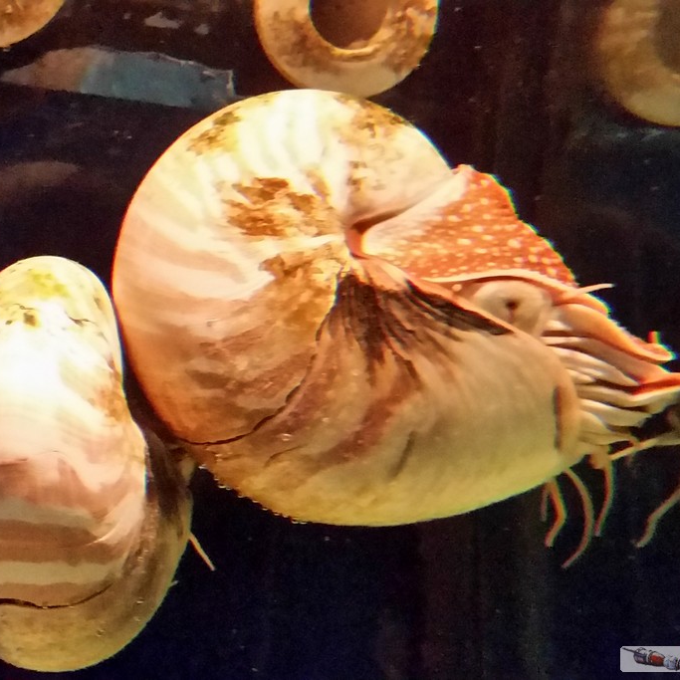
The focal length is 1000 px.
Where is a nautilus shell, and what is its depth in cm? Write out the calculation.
Location: (362, 318)
Endpoints: (129, 212), (627, 436)
Apparent size = √((627 − 129)² + (436 − 212)²) = 546 px
Actual size ≈ 20.0 cm
Distance from the camera = focal length × actual size ÷ apparent size = 1000 × 20.0 ÷ 546 = 36.6 cm
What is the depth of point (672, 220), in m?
0.474
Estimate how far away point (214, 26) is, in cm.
43.8
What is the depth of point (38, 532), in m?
0.327
